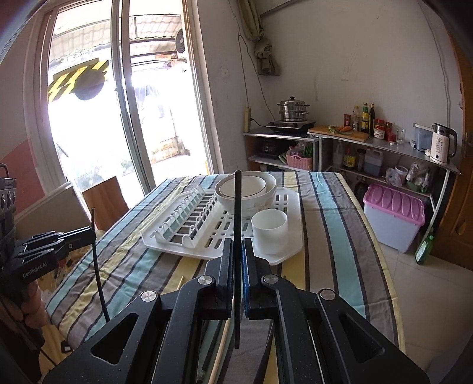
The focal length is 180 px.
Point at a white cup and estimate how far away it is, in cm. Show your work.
Location: (268, 223)
Opposite edges: (268, 209), (271, 254)
Apparent size = sqrt((271 - 268)^2 + (254 - 209)^2) = 45 px
Actual size: about 9.0 cm
Depth = focal length * actual size / apparent size = 180 * 9.0 / 45 = 36.0 cm
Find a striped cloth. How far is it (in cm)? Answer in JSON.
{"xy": [342, 258], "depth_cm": 30.2}
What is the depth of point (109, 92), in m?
0.917
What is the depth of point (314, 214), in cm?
43.8
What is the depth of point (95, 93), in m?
0.842
